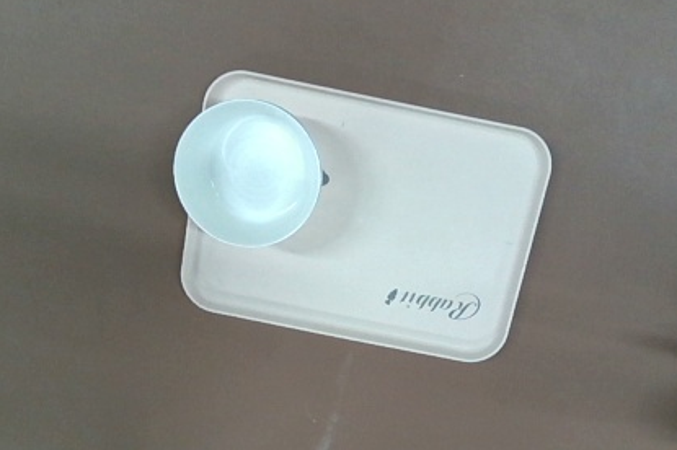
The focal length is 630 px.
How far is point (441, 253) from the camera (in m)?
0.575
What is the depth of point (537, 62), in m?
0.535
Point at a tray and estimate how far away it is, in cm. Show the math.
Pixel: (407, 260)
Endpoints: (336, 337), (384, 101)
Size in pixels = √((384 − 336)² + (337 − 101)²) = 241 px
True size ≈ 22.1 cm
Depth = focal length × true size ÷ size in pixels = 630 × 22.1 ÷ 241 = 57.8 cm
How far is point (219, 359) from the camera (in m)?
0.608
